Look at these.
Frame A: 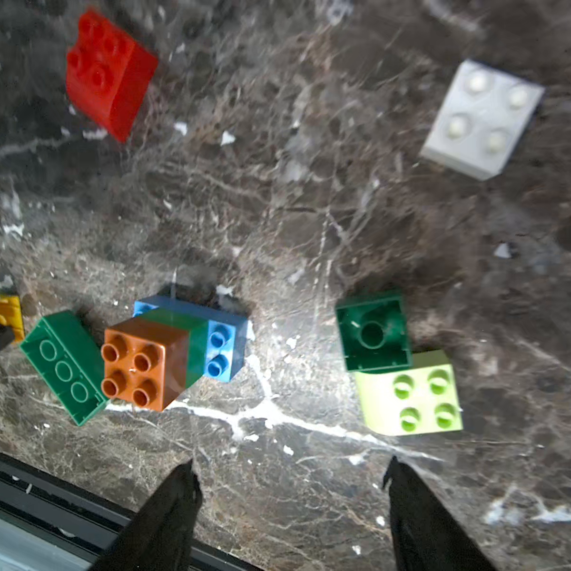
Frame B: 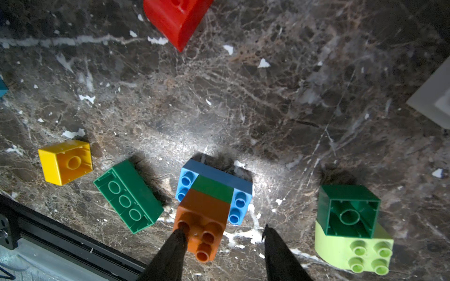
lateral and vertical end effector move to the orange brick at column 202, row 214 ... 13 mm left and 9 mm up
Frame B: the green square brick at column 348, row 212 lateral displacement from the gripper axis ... 97 mm right
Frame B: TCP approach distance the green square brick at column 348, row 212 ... 26 mm
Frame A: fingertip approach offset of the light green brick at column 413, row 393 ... 54 mm
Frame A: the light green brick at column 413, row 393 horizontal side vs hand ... right
